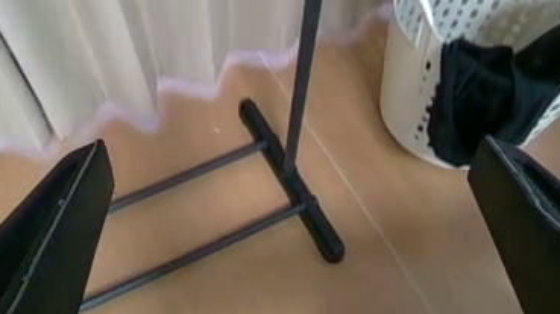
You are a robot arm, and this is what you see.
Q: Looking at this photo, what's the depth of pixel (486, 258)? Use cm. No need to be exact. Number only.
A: 95
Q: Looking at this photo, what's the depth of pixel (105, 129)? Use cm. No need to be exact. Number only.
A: 107
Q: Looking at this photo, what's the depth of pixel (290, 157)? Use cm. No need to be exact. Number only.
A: 94
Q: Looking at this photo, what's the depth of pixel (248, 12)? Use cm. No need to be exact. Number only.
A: 108
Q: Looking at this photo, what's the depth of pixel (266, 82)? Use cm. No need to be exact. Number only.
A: 117
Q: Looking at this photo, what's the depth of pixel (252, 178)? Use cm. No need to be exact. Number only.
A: 102
